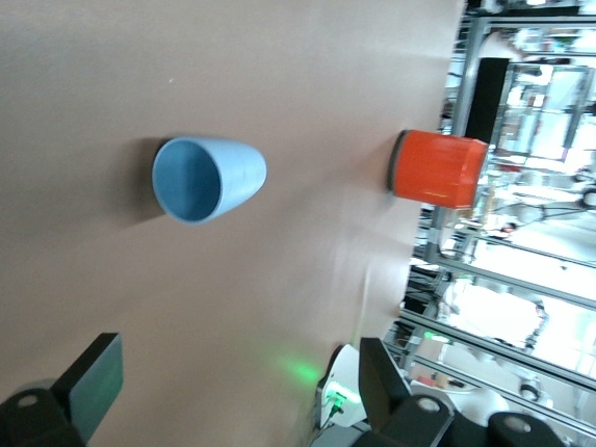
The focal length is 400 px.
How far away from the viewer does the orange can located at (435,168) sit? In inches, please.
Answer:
Approximately 36.6 in.
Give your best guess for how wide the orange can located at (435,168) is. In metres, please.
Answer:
Close to 0.200 m.
